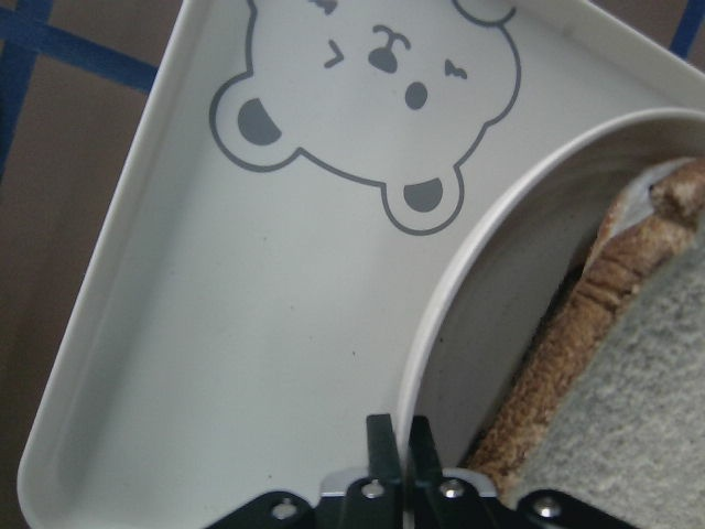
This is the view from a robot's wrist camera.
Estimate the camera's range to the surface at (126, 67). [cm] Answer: 17.2 cm
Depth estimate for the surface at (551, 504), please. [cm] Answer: 10.4 cm
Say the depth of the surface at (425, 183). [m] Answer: 0.204 m
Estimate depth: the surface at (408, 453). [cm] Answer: 13.9 cm
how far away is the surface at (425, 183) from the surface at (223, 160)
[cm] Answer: 7.9 cm
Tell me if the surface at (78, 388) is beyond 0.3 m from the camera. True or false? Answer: false
